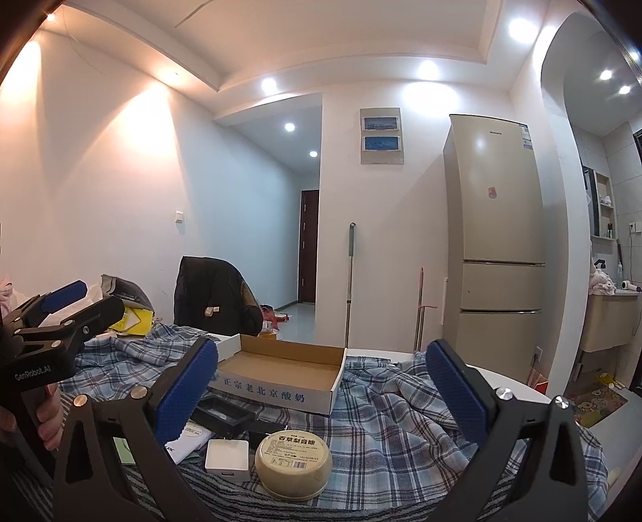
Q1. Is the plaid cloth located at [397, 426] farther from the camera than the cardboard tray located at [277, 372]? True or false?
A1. false

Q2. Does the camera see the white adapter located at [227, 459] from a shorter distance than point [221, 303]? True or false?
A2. true

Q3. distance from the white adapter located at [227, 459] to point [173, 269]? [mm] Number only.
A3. 2161

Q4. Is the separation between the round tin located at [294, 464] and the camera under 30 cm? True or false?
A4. true

